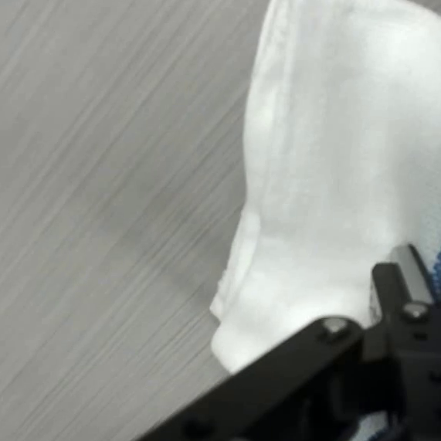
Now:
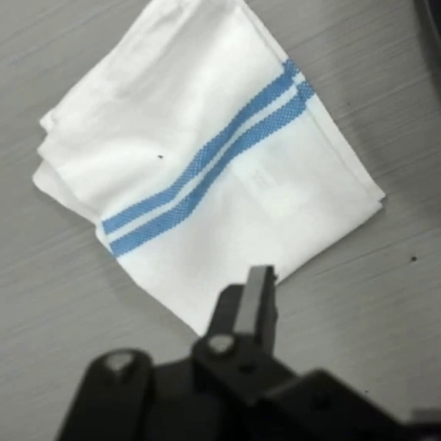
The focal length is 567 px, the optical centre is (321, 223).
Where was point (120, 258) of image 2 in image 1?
hidden
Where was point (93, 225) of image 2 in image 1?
hidden
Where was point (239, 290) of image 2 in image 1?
on the gripper
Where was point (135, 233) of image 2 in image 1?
hidden
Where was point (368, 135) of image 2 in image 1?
out of view
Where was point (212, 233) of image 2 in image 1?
hidden
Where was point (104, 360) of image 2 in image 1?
on the gripper
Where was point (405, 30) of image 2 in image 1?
out of view
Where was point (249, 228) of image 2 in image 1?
out of view
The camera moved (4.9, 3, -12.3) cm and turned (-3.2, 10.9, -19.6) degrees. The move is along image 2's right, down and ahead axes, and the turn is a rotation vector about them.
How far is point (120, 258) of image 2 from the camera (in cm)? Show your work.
Same point in image 1: hidden, so can't triangulate
Depth: about 34.7 cm
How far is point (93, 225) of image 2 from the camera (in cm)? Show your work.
Same point in image 1: hidden, so can't triangulate
Depth: about 35.4 cm
